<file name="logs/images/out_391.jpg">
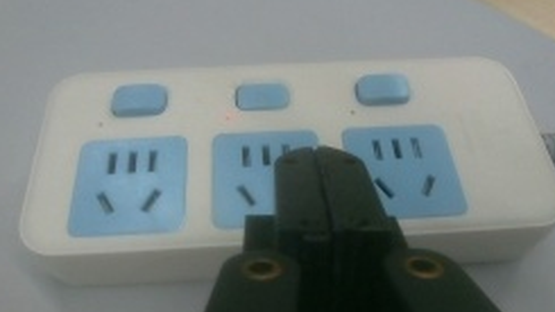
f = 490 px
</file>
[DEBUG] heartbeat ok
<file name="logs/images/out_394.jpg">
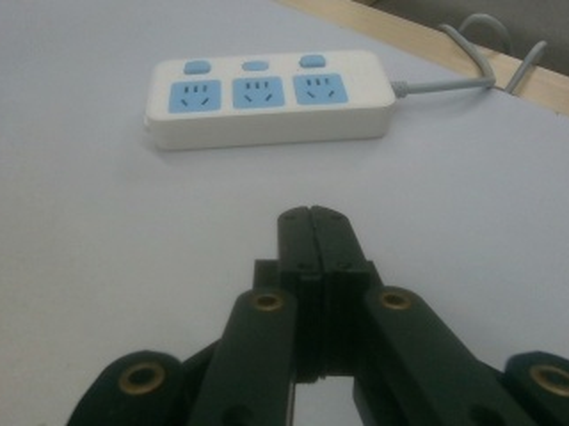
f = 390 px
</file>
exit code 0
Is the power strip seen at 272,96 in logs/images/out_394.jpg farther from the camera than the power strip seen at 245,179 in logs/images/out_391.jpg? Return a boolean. true
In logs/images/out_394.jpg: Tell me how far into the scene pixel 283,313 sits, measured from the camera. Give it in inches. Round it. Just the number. 3
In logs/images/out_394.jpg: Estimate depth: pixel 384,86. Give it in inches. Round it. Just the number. 11
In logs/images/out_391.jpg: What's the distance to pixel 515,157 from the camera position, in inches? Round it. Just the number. 6
